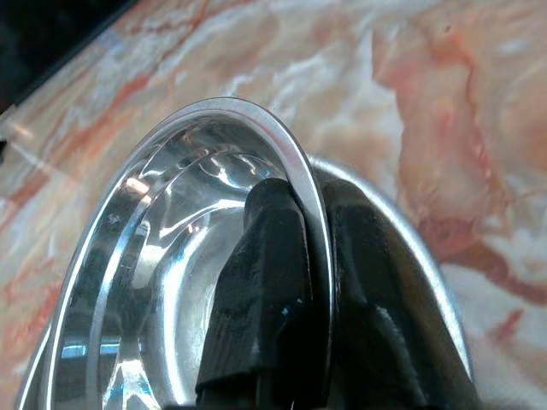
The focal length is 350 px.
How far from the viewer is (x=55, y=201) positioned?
347mm

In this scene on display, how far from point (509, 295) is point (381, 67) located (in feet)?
0.450

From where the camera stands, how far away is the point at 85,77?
592 millimetres

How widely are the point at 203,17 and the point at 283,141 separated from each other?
396mm

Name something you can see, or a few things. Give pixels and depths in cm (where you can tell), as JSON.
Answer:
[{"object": "bowl", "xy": [154, 255], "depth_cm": 16.7}, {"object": "plate", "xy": [422, 252]}]

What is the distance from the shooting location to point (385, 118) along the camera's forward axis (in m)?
0.180

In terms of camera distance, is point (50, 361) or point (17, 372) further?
point (17, 372)

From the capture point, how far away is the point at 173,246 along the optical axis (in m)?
0.165

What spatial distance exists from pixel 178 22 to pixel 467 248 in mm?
468

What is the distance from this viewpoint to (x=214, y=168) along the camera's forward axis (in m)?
0.154

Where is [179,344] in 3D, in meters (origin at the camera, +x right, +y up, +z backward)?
(-0.040, -0.063, -0.149)

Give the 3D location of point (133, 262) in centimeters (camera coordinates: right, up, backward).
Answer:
(-6.7, -3.0, -16.7)

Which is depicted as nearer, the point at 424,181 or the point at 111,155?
the point at 424,181

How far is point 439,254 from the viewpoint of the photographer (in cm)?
13.0

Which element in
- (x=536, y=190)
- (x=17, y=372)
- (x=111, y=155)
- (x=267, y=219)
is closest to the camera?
(x=267, y=219)

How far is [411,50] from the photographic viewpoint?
7.56 inches

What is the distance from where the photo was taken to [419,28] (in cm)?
19.9

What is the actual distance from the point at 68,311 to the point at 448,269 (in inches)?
6.34
